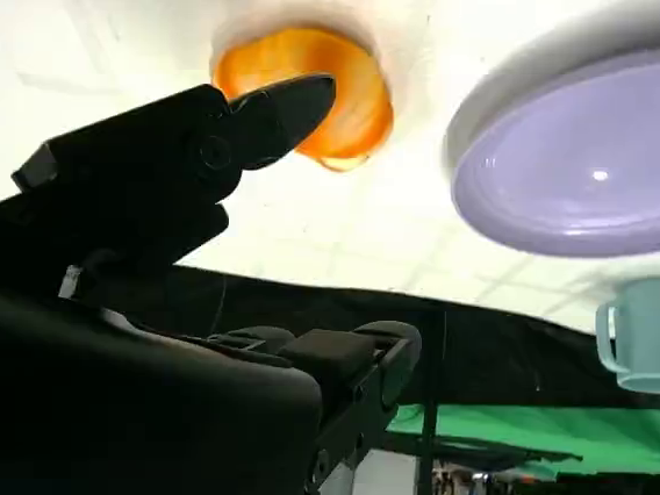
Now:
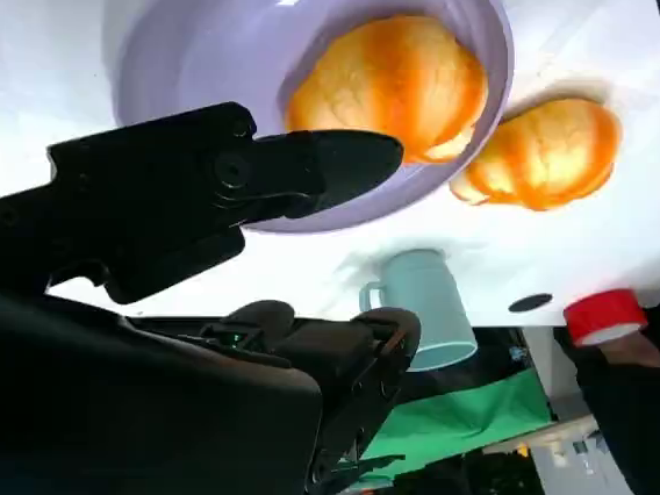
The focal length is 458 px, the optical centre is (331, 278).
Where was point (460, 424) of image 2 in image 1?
[657, 445]
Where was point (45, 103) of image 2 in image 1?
[397, 152]
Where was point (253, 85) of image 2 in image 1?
[561, 146]
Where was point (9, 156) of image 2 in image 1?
[356, 181]
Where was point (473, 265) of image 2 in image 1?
out of view
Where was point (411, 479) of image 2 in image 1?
[574, 481]
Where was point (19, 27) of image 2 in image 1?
[404, 110]
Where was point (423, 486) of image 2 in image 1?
[586, 492]
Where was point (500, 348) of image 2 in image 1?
out of view
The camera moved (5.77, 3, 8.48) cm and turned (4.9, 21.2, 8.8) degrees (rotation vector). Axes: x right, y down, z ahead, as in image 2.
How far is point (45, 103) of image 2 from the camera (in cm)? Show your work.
Match in image 1: (397, 152)
Lens distortion: small
Without the rotation = (397, 152) rotated by (-4.9, -21.2, -8.8) degrees = (209, 196)
Parallax in x = 209 − 45 = 164 px
Pixels from centre = 209 − 331 = -122 px
Depth = (focal length × move right − pixels from centre × move ahead) / parallax = (458 × 5.77 − (-122) × 8.48) / 164 = (2642.66 − (-1034.56)) / 164 = 3677.22 / 164 = 22.4 cm
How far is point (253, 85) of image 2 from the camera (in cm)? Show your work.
Match in image 1: (561, 146)
Lens distortion: small
Without the rotation = (561, 146) rotated by (-4.9, -21.2, -8.8) degrees = (356, 181)
Parallax in x = 356 − 253 = 103 px
Pixels from centre = 356 − 331 = 25 px
Depth = (focal length × move right − pixels from centre × move ahead) / parallax = (458 × 5.77 − 25 × 8.48) / 103 = (2642.66 − 212) / 103 = 2430.66 / 103 = 23.6 cm
